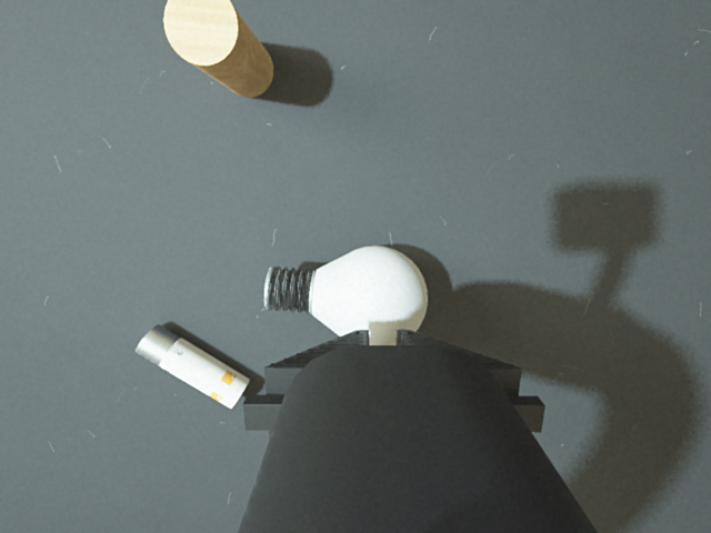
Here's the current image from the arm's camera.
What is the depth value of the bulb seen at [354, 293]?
176 millimeters
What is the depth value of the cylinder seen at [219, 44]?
145 millimeters
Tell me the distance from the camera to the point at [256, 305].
236 millimeters
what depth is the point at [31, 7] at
196 millimeters
